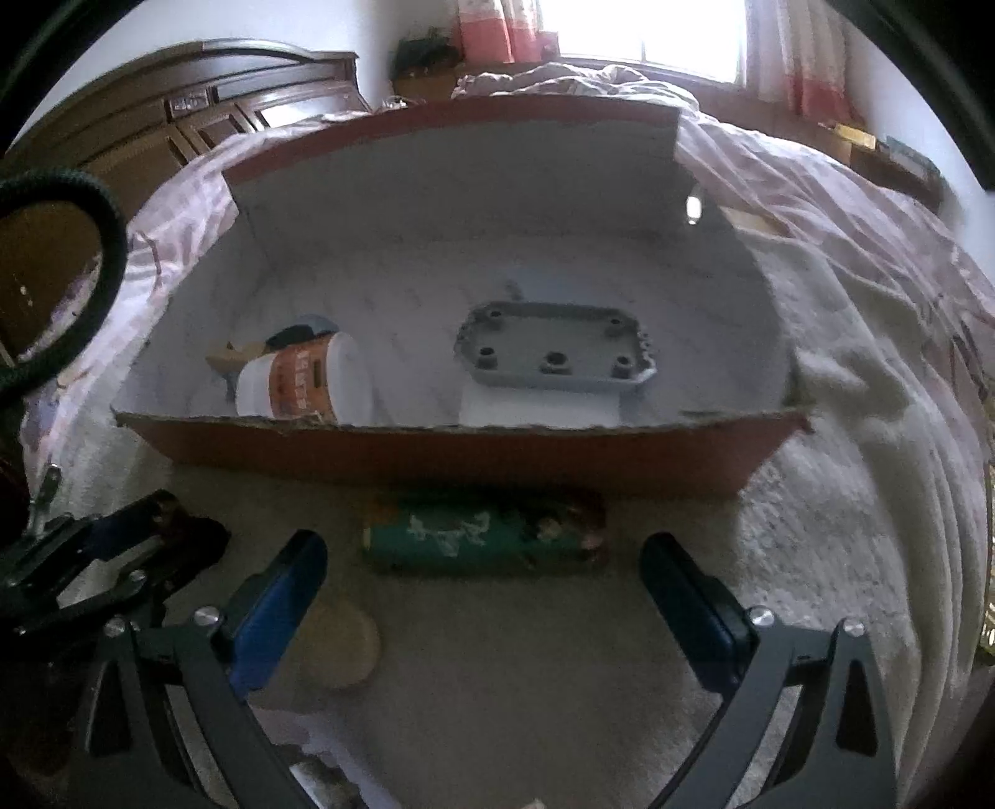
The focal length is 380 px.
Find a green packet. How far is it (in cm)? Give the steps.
Location: (412, 532)
Endpoints: (484, 491), (484, 574)
Size in pixels = 574 − 491 = 83 px
Physical size ≈ 2.6 cm
Distance from the camera = focal length × physical size / size in pixels = 380 × 2.6 / 83 = 11.9 cm
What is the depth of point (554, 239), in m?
0.201
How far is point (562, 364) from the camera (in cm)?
12.3
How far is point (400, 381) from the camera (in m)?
0.157
